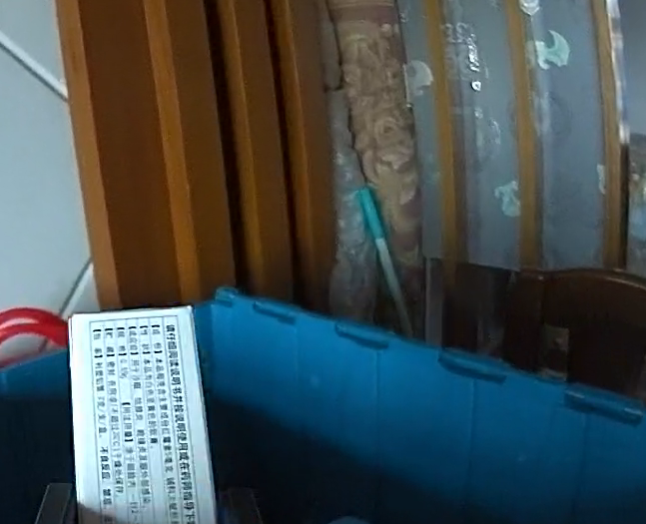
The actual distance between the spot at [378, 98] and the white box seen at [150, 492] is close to 127.1 cm.
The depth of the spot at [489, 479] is 48.4 cm.
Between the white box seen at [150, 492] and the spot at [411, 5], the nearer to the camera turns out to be the white box seen at [150, 492].
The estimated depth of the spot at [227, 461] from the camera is 71.8 cm.
